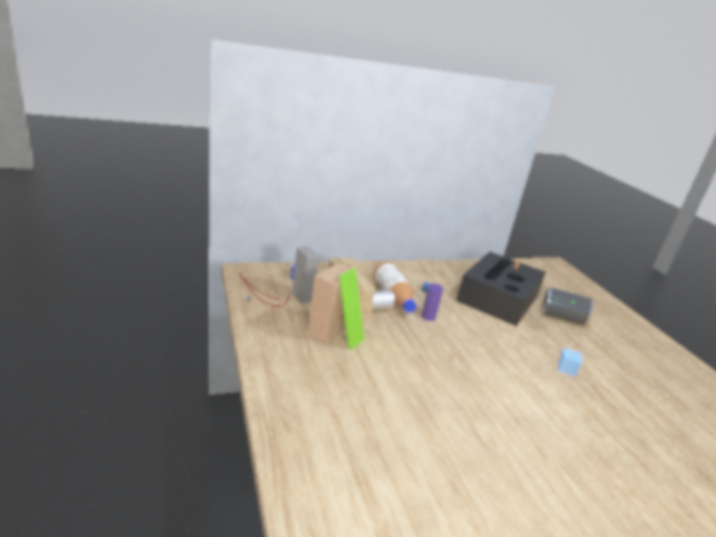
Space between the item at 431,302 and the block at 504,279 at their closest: 10.5 cm
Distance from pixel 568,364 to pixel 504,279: 27.7 cm
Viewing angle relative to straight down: 63 deg
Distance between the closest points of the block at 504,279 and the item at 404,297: 12.9 cm
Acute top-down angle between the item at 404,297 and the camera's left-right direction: 71 deg
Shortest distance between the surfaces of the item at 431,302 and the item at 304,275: 25.8 cm
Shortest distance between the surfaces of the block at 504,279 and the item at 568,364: 13.8 cm
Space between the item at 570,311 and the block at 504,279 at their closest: 2.0 cm
